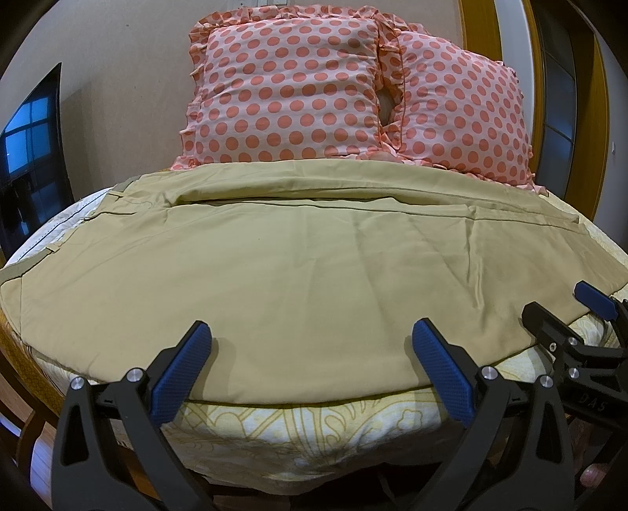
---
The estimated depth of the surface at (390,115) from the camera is 51 centimeters.
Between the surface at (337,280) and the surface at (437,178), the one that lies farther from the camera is the surface at (437,178).
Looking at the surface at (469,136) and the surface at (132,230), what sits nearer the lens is the surface at (132,230).
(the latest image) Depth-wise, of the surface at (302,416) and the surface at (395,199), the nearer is the surface at (302,416).
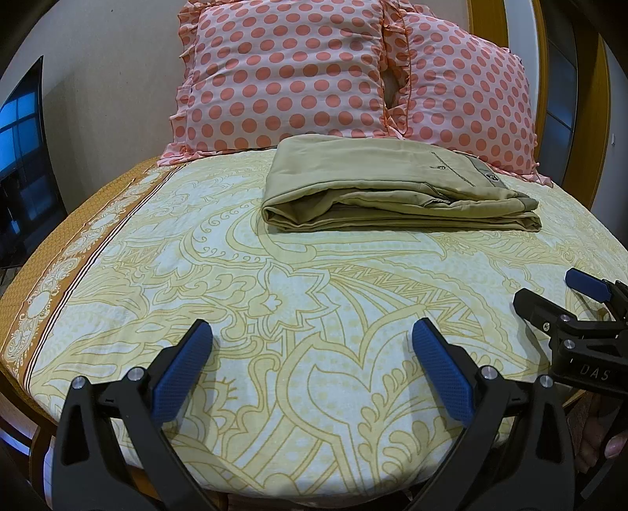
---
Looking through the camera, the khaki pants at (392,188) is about 18 centimeters away.
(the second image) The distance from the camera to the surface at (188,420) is 8 centimeters.
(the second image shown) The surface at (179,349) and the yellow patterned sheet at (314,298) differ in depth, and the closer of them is the surface at (179,349).
